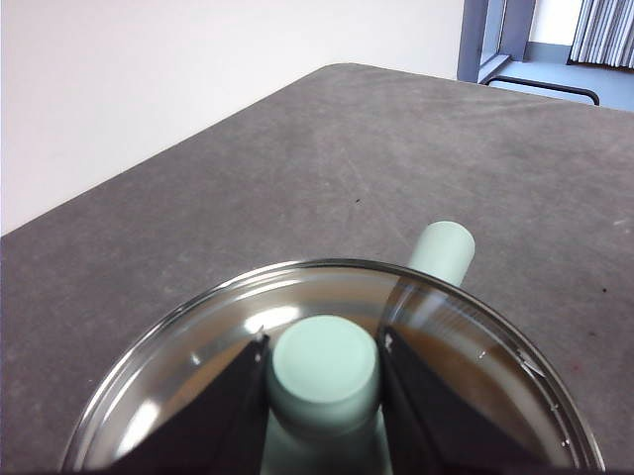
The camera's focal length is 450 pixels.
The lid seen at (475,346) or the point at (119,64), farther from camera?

point at (119,64)

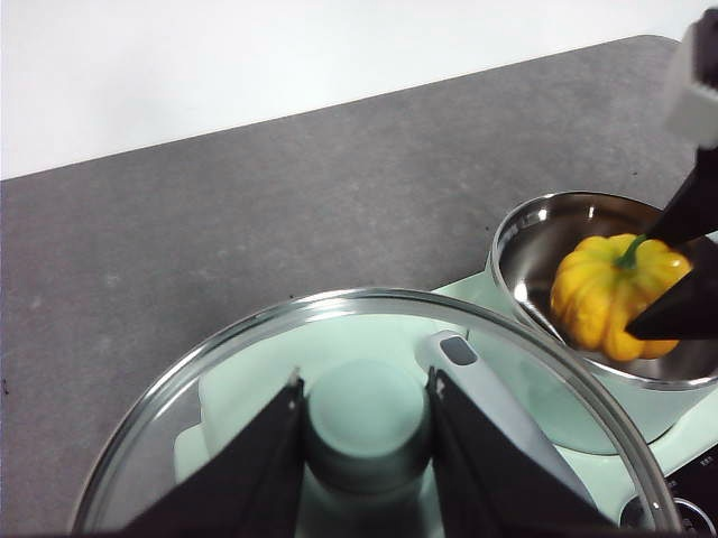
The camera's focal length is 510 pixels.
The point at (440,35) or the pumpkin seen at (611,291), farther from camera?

point at (440,35)

